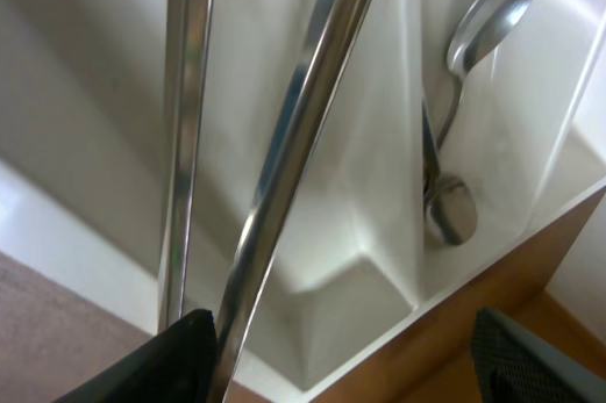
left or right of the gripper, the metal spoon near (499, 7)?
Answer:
Right.
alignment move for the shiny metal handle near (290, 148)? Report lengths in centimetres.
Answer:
Left 1.3 cm / up 4.1 cm.
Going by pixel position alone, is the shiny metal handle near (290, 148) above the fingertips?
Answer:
Yes.
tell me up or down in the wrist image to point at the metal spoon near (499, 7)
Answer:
Up.
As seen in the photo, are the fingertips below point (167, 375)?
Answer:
No.
